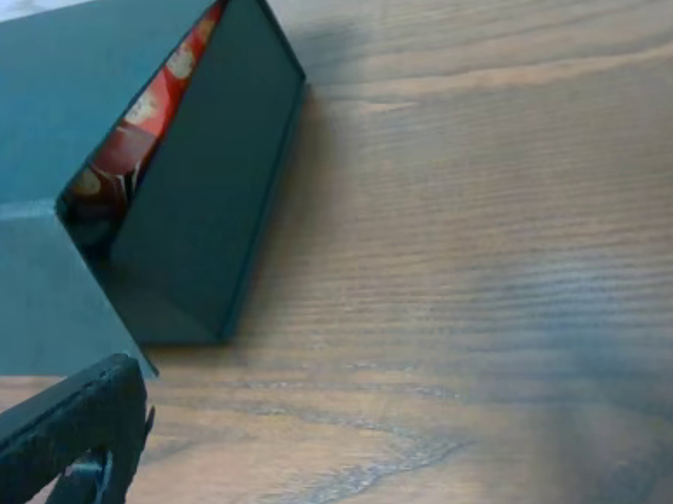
Question: Is the separation between the container at (215, 179) and the tool tip below 17 inches? (Y/N)
Answer: Y

